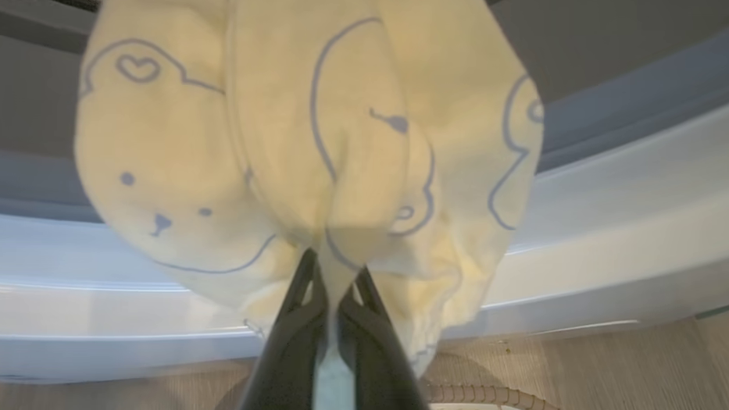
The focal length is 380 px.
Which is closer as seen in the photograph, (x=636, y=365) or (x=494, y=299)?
(x=494, y=299)

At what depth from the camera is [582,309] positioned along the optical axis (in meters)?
0.198

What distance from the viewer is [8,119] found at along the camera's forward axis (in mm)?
80

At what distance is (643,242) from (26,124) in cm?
18.9

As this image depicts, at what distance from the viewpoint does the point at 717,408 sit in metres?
0.375

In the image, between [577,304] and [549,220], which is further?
[577,304]

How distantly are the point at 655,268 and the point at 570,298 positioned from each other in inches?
1.28

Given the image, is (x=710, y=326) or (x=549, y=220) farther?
(x=710, y=326)

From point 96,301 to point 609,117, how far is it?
0.611 feet

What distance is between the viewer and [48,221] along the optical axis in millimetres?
103

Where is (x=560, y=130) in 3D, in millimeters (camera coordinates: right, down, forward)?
(44, -17, 89)

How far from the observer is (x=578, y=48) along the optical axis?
78 millimetres

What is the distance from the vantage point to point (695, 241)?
13.3 centimetres

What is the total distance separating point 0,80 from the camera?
0.084 meters

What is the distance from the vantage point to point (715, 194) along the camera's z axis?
0.407ft

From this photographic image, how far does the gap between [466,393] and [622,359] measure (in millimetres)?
250

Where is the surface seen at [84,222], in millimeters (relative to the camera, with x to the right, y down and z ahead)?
(-84, 6, 107)

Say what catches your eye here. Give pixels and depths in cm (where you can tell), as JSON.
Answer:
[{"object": "yellow garment", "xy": [305, 126]}, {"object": "washing machine", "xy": [658, 226], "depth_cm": 13.6}]
